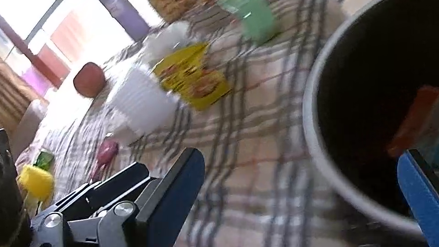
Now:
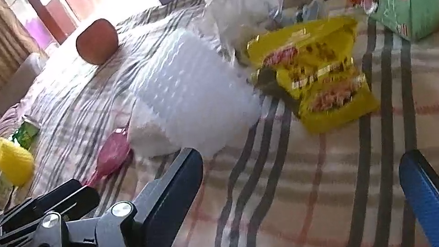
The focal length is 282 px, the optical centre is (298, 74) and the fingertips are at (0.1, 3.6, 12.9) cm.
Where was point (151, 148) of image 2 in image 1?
[126, 138]
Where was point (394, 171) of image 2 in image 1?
[233, 125]
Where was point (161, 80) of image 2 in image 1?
[121, 95]
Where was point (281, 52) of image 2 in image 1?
[168, 69]
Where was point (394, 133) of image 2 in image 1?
[234, 103]
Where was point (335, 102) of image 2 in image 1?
[206, 90]
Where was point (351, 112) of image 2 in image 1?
[217, 94]
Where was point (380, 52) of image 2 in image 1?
[237, 57]
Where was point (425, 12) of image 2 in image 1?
[262, 25]
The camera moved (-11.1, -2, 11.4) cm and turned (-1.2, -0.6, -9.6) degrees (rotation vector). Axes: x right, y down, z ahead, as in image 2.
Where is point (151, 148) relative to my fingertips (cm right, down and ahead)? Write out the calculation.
In image 1: (126, 138)
Lens distortion: large, but it mostly cancels out here
Corrected for the turn = (126, 138) rotated by (1.2, 0.6, 9.6) degrees = (123, 102)
Disparity in y = 102 - 148 = -46 px
Pixels from centre = 102 - 74 = 28 px
Depth = (focal length * move down - pixels from centre * move ahead) / disparity = (282 * (-2) - 28 * 11.4) / (-46) = (-564 - 319.2) / (-46) = -883.2 / (-46) = 19.2 cm
Right of the camera: about -11.4 cm
Down from the camera: about 5.7 cm
Offset = (right, down, depth) - fingertips = (-11.4, 5.7, 19.2) - (0.1, 3.6, 12.9) = (-11.5, 2.1, 6.3) cm
Between the fingers? no
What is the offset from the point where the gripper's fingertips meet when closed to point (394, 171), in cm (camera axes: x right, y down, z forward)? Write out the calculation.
In image 1: (233, 125)
Lens distortion: too large to triangulate
Estimated depth: about 12.9 cm
Right of the camera: about 4.8 cm
Down from the camera: about 4.8 cm
Offset = (right, down, depth) - fingertips = (4.8, 4.8, 12.9) - (0.1, 3.6, 12.9) = (4.7, 1.2, 0.0) cm
Between the fingers? maybe
